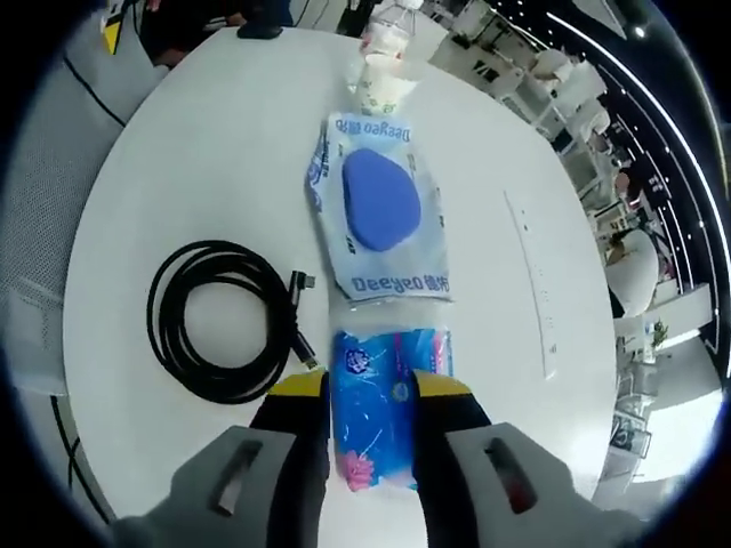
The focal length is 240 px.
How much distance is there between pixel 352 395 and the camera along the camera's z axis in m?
0.151

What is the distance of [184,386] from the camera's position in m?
0.117

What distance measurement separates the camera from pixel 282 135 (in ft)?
0.705

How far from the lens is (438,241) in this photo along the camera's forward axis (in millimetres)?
222

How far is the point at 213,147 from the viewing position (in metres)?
0.181

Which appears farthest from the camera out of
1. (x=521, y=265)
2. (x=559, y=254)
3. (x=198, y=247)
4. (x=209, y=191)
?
(x=559, y=254)

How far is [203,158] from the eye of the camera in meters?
0.175

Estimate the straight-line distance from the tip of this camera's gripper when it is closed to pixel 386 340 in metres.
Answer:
0.034

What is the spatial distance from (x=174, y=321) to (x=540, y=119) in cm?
258.9

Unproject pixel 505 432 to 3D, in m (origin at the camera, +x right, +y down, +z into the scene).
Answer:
(0.043, 0.051, 0.054)

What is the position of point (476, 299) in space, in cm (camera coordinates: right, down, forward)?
(11.5, 3.2, 23.9)

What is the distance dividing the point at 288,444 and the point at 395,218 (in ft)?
0.632

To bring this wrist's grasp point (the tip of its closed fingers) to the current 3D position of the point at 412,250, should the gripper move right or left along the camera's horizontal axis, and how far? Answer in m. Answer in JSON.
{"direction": "right", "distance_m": 0.027}

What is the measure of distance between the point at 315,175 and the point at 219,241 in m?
0.106

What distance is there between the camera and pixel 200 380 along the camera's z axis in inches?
4.81

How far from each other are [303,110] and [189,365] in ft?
0.940

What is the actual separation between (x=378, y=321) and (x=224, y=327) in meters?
0.118

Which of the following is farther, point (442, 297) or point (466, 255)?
point (466, 255)

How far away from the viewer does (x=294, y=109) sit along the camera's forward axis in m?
0.234

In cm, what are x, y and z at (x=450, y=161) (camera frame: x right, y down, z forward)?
(11.5, -15.3, 30.4)

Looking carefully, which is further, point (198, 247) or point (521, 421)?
point (521, 421)

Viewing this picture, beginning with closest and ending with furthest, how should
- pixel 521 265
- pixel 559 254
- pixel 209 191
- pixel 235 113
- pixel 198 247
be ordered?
pixel 198 247 → pixel 209 191 → pixel 235 113 → pixel 521 265 → pixel 559 254

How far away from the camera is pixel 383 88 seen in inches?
8.06

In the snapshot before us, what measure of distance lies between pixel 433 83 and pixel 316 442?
598mm

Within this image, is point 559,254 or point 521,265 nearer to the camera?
point 521,265

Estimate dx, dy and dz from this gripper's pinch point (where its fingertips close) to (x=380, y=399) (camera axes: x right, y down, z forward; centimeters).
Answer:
(-0.3, 3.5, 2.5)

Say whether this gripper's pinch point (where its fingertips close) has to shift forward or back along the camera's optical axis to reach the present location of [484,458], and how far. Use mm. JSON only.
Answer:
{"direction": "back", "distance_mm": 82}
